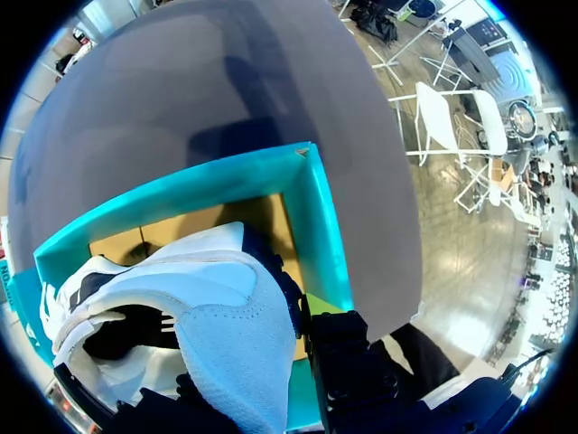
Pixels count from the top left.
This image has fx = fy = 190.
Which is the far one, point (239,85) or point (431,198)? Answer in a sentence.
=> Between point (431,198) and point (239,85), the one that lies farther from the camera is point (431,198).
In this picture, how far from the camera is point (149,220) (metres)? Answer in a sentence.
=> The z-distance from the camera to point (149,220) is 0.19 m.
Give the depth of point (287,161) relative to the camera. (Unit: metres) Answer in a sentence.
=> Point (287,161) has a depth from the camera of 0.12 m.
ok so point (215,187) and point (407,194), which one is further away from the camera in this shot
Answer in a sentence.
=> Comparing point (215,187) with point (407,194), the object at greater depth is point (407,194).
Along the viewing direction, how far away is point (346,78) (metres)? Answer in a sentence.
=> Point (346,78) lies at roughly 0.26 m from the camera.
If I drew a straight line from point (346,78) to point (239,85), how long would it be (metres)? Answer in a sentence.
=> A straight line from point (346,78) to point (239,85) would be 0.18 m long.
